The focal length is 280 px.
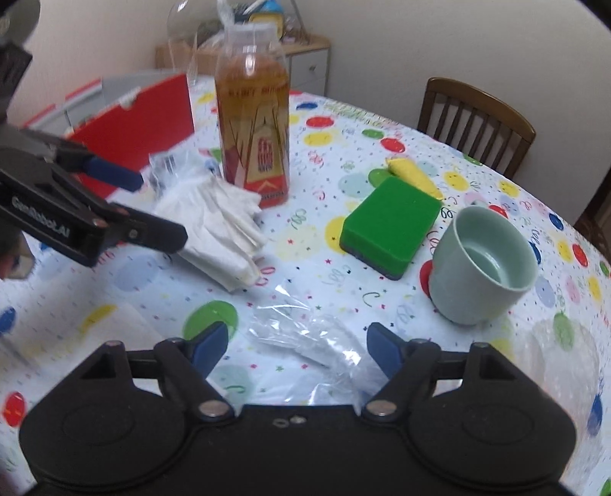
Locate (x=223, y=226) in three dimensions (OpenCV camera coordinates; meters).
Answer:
(-0.060, -0.026, 0.217)

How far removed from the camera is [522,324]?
222mm

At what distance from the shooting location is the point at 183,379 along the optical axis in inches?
2.61

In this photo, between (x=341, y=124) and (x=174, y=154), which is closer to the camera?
(x=174, y=154)

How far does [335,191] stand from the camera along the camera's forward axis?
1.064 feet

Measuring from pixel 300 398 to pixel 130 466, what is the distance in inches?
6.41

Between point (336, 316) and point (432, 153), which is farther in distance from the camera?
point (432, 153)

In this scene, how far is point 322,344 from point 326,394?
3.7 cm

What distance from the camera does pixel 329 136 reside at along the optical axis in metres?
0.410

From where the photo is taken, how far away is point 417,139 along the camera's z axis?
436 mm

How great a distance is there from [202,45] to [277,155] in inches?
27.59

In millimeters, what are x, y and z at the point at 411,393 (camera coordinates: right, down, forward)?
(28, 34, 62)

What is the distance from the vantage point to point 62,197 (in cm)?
8.6

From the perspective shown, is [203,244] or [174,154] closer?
[203,244]

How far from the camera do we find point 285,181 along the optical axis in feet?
0.951

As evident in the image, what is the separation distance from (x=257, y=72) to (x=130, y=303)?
223mm

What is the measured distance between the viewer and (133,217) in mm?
121

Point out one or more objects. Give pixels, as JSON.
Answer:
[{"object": "clear plastic bag", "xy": [306, 340]}]
